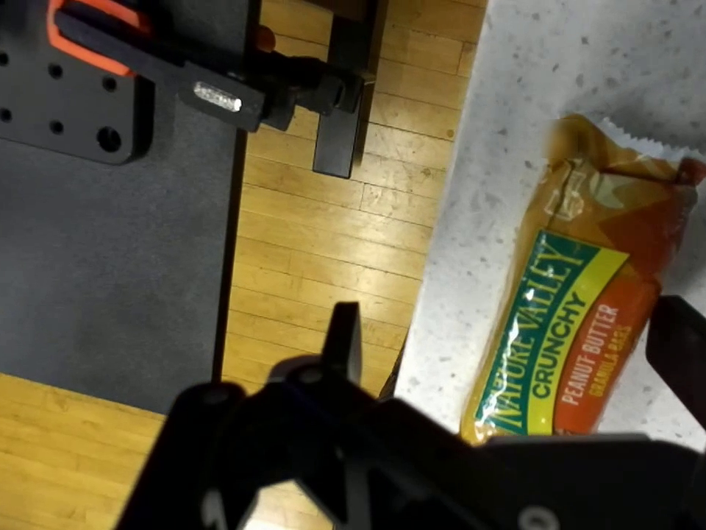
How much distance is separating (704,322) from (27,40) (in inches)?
11.37

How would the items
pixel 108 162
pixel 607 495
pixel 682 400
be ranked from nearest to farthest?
pixel 607 495 → pixel 682 400 → pixel 108 162

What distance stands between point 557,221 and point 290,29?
950mm

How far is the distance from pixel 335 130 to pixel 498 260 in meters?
0.811

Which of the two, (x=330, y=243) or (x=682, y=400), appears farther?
(x=330, y=243)

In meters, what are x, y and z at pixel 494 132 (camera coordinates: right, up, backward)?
(0.043, 0.040, -0.160)

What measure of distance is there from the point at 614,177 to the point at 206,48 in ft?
0.632

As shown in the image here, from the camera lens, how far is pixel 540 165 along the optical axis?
16.1 cm

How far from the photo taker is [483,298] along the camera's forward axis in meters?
0.180

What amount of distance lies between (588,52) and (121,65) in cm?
19.4

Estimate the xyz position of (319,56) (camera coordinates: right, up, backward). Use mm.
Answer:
(-60, 381, -987)

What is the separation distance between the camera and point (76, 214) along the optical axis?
0.966 feet

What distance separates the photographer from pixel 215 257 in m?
0.289

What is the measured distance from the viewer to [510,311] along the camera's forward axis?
0.157m

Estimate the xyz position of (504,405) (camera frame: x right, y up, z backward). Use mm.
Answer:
(47, -44, -165)

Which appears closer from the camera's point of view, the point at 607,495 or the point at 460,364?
the point at 607,495

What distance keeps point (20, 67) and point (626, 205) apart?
0.870ft

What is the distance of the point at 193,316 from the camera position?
30.4 centimetres

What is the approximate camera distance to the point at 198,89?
0.696 ft

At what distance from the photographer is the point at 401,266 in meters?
1.108

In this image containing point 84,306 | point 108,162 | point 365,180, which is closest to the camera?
point 108,162

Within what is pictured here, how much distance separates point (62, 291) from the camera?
31.3cm
